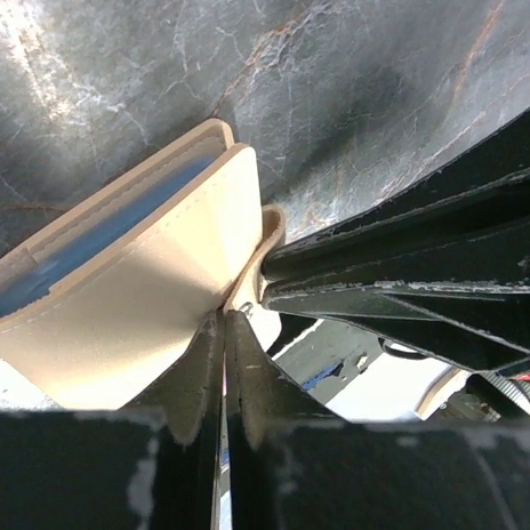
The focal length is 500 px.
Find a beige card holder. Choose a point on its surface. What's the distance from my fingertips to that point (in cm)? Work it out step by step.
Where the fingertips would meet: pixel (225, 319), depth ≈ 14.9 cm
Beige card holder: pixel (101, 335), depth ≈ 12.1 cm
Forward = object depth - fingertip depth = 12.1 - 14.9 = -2.8 cm
Right of the fingertips ≈ -3.0 cm
Down from the fingertips ≈ 0.1 cm
Distance = sqrt(forward^2 + right^2 + down^2) = sqrt((-2.8)^2 + (-3.0)^2 + 0.1^2) = 4.1 cm
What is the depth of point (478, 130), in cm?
23.7
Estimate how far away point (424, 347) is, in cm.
16.2
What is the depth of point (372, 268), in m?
0.14
